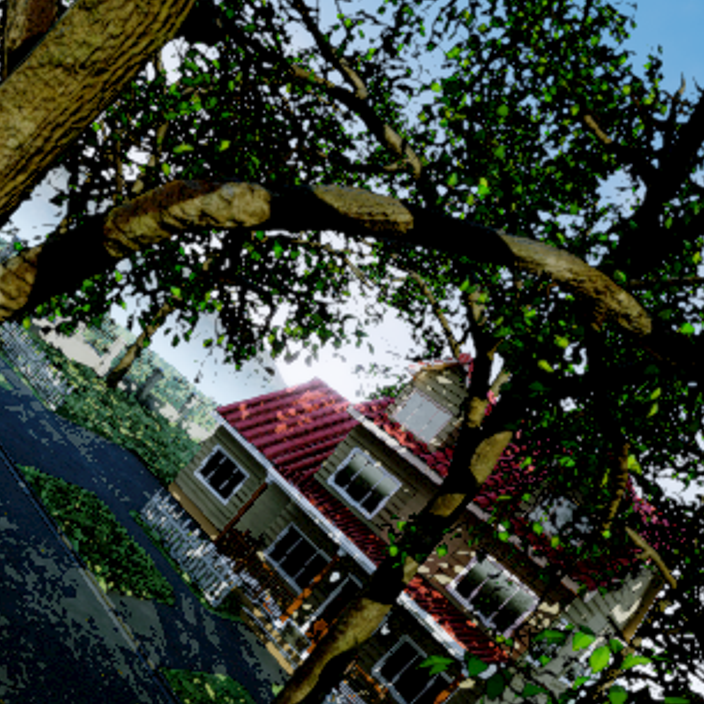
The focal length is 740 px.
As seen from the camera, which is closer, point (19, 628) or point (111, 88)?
point (111, 88)

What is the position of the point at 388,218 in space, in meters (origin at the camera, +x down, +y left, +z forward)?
(-0.81, -0.20, 5.08)

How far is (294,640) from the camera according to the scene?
1878 cm

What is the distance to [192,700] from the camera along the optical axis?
12388 millimetres

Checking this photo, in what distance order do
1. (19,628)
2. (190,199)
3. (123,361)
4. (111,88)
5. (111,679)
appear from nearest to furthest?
(111,88) < (190,199) < (19,628) < (111,679) < (123,361)

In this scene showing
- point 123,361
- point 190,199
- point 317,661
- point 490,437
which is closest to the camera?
point 190,199

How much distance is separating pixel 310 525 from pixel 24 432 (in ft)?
28.5

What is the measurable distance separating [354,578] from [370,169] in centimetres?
1176

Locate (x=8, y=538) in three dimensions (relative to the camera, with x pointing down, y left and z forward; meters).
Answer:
(3.46, 6.40, 12.63)

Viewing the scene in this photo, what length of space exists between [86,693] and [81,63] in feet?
30.0

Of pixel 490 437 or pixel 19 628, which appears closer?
pixel 19 628

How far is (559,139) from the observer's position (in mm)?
17349

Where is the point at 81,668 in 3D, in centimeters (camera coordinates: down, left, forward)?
(496, 424, 1047)

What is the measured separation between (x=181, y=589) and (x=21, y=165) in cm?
1492

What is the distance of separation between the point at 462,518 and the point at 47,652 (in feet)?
41.0

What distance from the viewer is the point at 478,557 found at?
887 cm

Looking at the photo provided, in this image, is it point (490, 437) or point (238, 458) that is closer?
point (490, 437)

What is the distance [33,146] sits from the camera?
409cm

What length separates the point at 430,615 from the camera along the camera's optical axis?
17065 mm

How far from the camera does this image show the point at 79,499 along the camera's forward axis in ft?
56.5

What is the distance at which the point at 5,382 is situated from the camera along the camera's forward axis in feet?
73.2

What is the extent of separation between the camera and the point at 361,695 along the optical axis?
735 inches

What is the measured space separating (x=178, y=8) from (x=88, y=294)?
16.3ft
